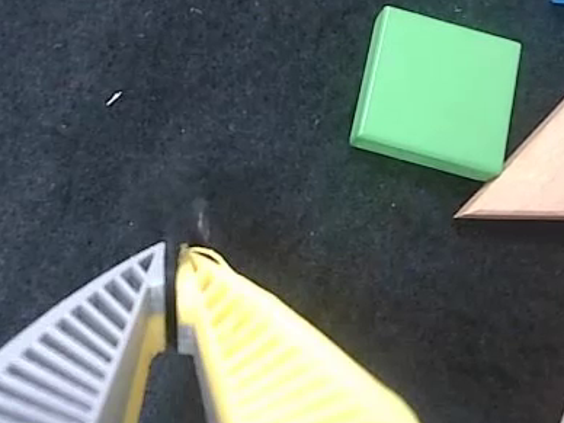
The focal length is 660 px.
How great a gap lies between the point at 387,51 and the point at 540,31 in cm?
4.5

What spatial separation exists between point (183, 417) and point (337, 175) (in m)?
0.07

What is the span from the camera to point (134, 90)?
15.7cm

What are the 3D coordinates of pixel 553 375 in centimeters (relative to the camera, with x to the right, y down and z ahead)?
(6.1, 3.7, 16.2)

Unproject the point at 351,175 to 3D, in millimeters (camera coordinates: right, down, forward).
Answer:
(16, -9, 162)

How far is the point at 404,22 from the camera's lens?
0.16 m

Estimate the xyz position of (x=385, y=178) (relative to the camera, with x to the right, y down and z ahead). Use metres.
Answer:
(0.025, -0.008, 0.163)

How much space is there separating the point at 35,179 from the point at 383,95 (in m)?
0.08

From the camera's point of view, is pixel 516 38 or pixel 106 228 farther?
pixel 516 38

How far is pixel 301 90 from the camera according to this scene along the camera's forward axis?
0.536 feet

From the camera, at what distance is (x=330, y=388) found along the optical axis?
0.10m

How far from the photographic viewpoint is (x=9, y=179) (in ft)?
0.49

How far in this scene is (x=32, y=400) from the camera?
0.09 metres

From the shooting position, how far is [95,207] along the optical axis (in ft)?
0.49

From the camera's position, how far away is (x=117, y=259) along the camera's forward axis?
150 millimetres

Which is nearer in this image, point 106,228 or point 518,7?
point 106,228

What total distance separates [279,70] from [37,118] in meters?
0.06

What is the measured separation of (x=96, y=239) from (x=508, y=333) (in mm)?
97

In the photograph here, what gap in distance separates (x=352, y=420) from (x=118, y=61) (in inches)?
4.10

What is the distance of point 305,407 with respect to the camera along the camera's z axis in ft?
0.31
